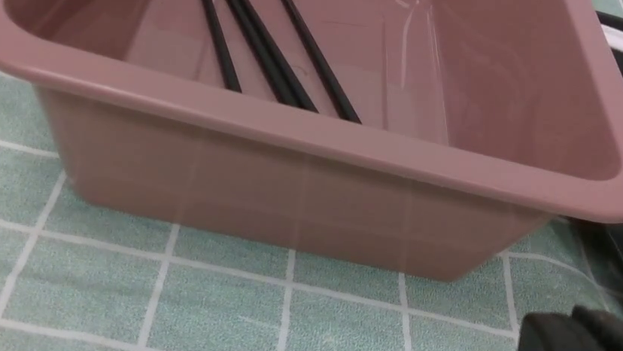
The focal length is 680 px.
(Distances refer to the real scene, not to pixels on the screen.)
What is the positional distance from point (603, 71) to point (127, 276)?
0.644ft

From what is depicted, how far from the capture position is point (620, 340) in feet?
0.34

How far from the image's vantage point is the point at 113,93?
18.2 centimetres

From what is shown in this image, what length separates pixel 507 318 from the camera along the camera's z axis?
0.914 ft

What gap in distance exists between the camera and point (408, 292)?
27.4cm

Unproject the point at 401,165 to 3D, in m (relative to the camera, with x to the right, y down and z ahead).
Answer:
(0.026, -0.003, 0.195)

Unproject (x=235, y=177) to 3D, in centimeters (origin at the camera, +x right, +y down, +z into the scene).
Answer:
(-2.6, 0.1, 22.7)

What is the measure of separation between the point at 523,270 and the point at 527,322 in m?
0.20

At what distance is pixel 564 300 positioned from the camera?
0.29 meters

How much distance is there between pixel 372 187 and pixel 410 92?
0.540 feet

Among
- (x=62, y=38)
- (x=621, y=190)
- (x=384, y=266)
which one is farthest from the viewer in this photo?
(x=384, y=266)

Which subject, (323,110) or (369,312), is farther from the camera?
(323,110)

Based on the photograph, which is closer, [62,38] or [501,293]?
[62,38]

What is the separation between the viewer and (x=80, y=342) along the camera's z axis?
0.729ft

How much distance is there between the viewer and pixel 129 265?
247mm

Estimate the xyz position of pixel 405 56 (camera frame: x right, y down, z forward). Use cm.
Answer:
(5.4, -6.9, 39.8)

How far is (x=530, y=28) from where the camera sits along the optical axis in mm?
319

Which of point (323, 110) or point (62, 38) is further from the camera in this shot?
point (323, 110)

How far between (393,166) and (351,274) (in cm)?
8.9

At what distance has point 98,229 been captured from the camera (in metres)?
0.25

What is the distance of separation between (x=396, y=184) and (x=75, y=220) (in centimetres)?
12.2

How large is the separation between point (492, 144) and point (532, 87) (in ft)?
0.10

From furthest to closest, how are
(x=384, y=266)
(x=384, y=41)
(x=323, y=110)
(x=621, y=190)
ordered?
(x=384, y=41) → (x=323, y=110) → (x=384, y=266) → (x=621, y=190)
